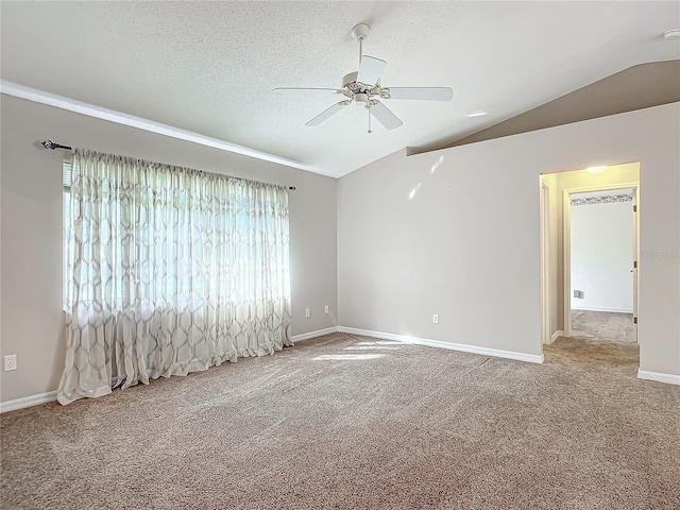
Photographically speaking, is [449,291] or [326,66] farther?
[449,291]

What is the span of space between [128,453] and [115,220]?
6.94ft

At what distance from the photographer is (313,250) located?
557cm

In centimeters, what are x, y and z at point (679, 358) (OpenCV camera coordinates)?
(327, 100, 346)

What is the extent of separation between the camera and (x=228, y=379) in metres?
3.67

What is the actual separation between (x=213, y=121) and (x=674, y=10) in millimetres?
4256

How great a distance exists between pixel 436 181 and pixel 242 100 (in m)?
2.75

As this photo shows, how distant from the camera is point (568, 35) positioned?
10.5 feet

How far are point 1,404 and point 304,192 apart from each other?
13.1 ft

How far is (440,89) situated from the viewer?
260 centimetres

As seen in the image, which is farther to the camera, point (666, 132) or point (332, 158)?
point (332, 158)

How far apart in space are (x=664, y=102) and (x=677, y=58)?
0.45 meters

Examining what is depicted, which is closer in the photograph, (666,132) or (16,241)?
(16,241)

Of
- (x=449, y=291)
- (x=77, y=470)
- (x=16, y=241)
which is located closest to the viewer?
(x=77, y=470)

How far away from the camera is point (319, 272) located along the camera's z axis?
5.66 metres

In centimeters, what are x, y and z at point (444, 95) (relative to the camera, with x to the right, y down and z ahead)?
(78, -119, 268)

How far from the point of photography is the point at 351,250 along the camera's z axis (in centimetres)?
585

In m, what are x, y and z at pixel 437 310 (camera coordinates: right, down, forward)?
(1.34, 0.77, 4.94)

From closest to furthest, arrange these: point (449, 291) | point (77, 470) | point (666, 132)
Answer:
point (77, 470)
point (666, 132)
point (449, 291)

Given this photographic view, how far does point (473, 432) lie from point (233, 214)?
342 centimetres

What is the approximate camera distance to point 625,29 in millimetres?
3232

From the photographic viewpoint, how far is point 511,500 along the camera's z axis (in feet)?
6.00

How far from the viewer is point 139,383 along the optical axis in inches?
138
